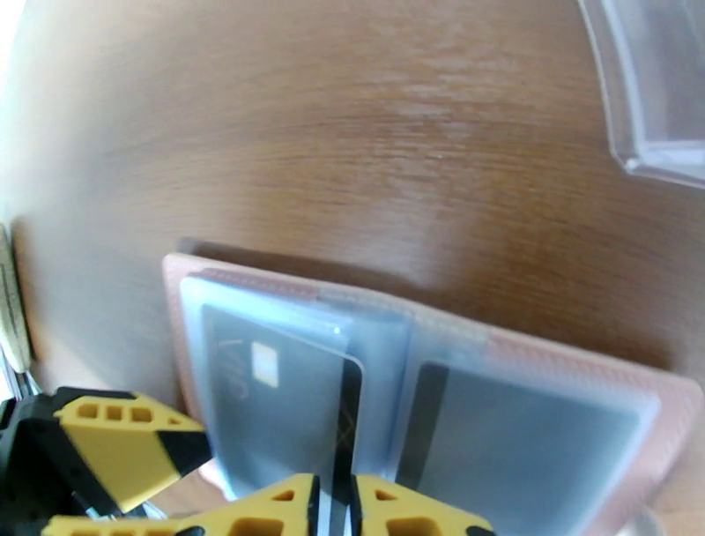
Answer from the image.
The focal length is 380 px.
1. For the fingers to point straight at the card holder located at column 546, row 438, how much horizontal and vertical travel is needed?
right 40 mm and up 28 mm
